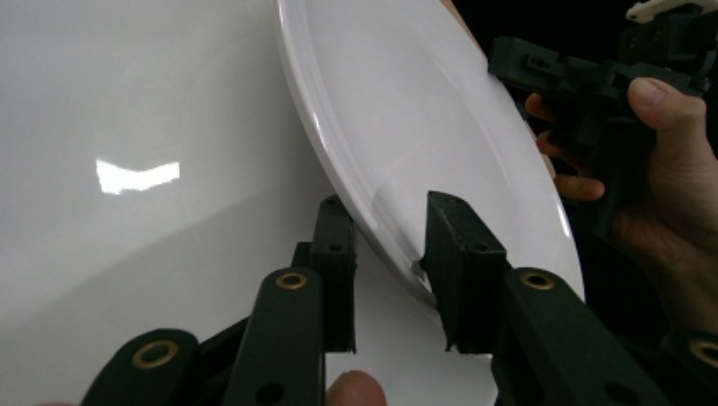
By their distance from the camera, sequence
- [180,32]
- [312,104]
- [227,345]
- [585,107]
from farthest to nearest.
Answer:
[585,107] > [180,32] > [312,104] > [227,345]

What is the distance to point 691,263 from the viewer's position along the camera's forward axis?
234 millimetres

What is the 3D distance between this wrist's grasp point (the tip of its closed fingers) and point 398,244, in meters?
0.010

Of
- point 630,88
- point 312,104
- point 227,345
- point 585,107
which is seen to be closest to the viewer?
point 227,345

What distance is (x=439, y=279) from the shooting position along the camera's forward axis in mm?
87

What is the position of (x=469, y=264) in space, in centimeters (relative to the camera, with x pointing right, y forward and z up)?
(2.2, 7.3, -1.2)

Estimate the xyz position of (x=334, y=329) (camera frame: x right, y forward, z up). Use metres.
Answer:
(-0.005, 0.079, -0.027)

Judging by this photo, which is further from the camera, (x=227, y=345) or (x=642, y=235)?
(x=642, y=235)

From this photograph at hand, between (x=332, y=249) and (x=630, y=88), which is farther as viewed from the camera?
(x=630, y=88)

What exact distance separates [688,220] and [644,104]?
80 mm

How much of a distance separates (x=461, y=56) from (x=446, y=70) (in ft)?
0.063

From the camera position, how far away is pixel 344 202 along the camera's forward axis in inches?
3.77

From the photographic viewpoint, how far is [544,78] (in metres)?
0.234

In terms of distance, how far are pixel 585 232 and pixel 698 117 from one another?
3.69 inches

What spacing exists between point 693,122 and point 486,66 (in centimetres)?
11.9

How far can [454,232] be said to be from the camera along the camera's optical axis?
79 millimetres

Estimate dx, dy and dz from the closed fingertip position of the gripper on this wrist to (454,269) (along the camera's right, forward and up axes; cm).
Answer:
(1.0, -3.6, -0.7)

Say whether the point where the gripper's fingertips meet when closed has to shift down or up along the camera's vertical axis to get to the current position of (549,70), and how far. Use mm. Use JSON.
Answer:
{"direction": "up", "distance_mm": 91}

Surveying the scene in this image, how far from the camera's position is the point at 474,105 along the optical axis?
21.8cm

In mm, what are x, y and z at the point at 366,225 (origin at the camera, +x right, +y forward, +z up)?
(2, 95, -6)

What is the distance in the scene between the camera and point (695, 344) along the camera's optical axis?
59 millimetres

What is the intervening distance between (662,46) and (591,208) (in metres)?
0.109

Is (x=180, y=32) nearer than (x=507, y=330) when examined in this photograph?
No

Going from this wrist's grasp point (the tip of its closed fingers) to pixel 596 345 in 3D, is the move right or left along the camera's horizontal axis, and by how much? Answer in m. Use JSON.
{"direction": "right", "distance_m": 0.025}

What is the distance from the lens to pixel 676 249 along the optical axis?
23.8cm

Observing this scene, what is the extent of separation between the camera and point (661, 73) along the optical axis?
0.217 meters

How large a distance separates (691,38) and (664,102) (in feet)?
0.172
